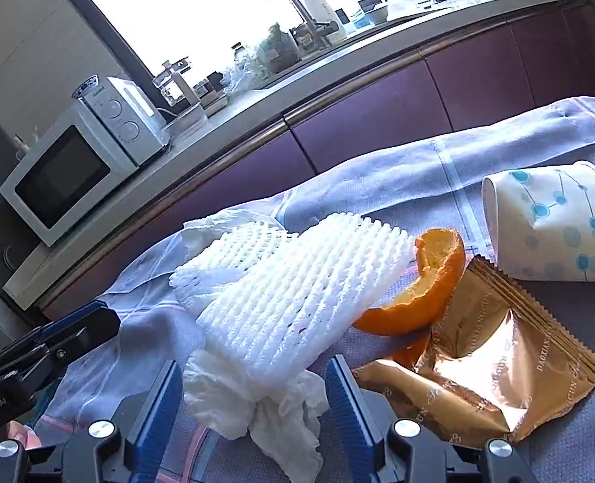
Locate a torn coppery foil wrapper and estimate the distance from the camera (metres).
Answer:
(495, 370), 0.114 metres

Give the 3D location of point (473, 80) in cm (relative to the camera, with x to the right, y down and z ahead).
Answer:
(42.4, -38.7, 64.3)

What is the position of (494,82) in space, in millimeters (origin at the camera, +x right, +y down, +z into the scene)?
(495, -403, 655)

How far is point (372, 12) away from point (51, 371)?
1321 millimetres

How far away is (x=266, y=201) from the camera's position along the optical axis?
375 millimetres

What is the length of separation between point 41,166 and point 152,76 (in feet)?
1.852

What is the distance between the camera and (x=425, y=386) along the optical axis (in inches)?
4.67

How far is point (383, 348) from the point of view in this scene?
0.168 m

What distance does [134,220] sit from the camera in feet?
2.003

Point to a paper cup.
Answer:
[560,229]

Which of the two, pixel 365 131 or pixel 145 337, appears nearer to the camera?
pixel 145 337

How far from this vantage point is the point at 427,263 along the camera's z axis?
18.0cm

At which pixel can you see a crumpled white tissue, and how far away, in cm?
(283,419), 14.0 cm

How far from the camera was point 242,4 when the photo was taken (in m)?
1.037

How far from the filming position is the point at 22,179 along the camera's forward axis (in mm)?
666

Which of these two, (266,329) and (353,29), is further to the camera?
(353,29)

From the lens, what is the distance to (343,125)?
629 millimetres

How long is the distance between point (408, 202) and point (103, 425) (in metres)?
0.241

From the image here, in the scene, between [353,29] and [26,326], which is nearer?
[26,326]

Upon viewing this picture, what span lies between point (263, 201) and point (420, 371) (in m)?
0.284
